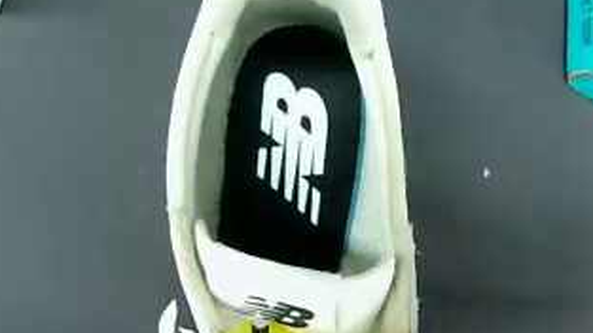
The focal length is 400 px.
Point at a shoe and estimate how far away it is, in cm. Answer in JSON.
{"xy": [287, 184], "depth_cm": 17.0}
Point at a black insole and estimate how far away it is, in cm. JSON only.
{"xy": [294, 114], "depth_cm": 16.1}
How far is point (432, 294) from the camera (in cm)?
21.4
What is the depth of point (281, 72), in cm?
15.8
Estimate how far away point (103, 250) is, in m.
0.211
